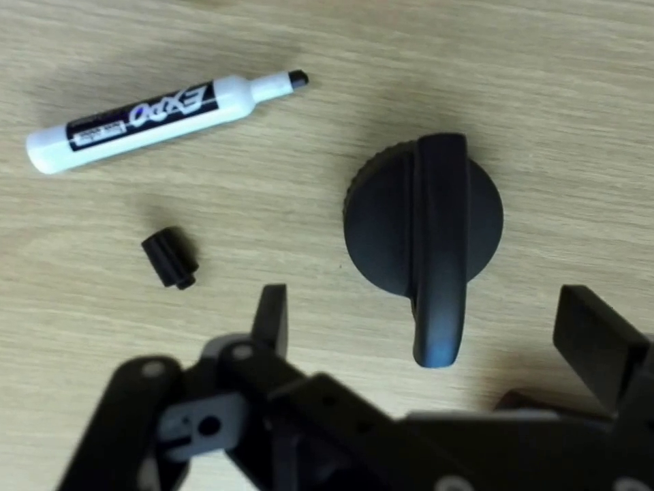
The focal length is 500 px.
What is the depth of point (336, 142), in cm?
21.8
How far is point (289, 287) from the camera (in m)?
0.246
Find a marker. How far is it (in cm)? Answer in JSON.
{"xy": [102, 135], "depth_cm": 20.0}
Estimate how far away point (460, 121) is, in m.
0.214
